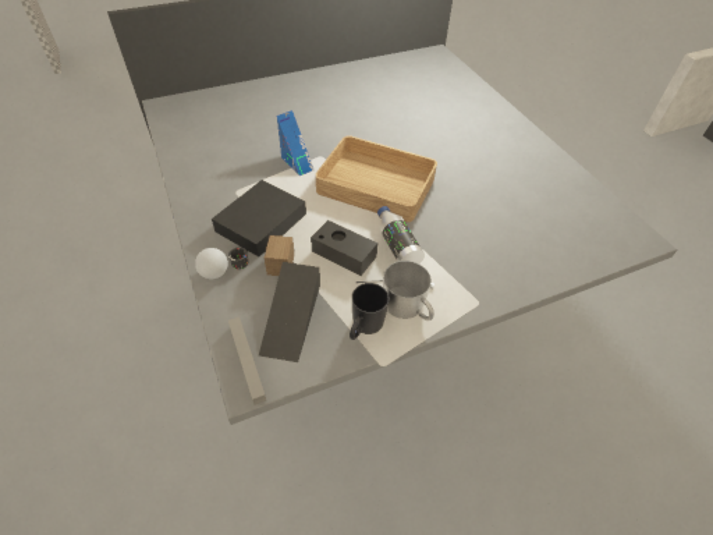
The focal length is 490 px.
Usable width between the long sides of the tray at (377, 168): 7.4 inches
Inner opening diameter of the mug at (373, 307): 2.7 inches
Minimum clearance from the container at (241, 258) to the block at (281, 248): 1.8 inches
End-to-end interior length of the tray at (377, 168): 10.1 inches
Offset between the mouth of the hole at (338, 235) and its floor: 0.5 inches
